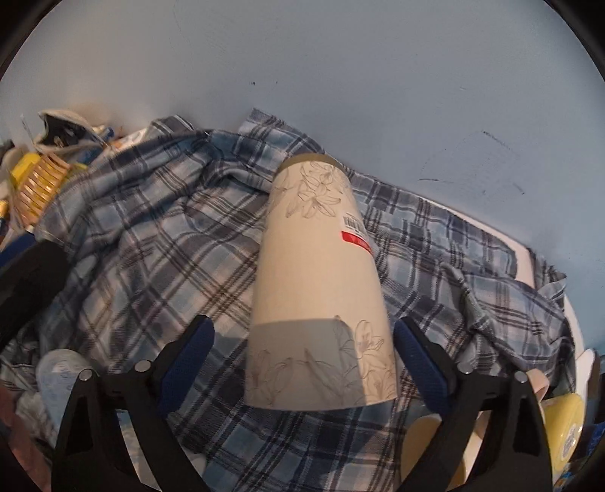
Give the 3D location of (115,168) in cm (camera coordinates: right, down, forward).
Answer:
(-19.8, -8.9, 17.6)

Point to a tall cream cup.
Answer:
[321,288]

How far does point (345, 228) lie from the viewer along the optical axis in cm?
12.7

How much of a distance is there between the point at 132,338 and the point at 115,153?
0.632 feet

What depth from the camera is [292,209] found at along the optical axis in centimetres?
13.8

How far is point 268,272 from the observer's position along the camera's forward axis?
0.400 feet

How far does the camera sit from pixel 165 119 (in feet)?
0.74

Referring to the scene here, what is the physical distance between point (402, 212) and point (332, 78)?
0.16 m

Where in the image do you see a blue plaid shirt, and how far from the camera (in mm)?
[151, 246], 184 mm

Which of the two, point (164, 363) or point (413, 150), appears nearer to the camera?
point (164, 363)

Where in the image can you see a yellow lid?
(563, 432)

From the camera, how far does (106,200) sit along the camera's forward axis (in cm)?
17.2

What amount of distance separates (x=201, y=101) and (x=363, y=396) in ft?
1.06

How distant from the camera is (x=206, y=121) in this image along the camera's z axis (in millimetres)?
251

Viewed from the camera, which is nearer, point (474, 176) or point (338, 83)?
point (338, 83)

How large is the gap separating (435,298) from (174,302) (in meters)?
0.23

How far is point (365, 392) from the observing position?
7.7 cm

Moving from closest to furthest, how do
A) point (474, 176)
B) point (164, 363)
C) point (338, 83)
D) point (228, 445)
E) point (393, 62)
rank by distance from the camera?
1. point (164, 363)
2. point (228, 445)
3. point (393, 62)
4. point (338, 83)
5. point (474, 176)

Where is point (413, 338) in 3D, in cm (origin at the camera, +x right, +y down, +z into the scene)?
(4.9, 3.8, 8.8)

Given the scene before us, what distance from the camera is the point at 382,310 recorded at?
108mm
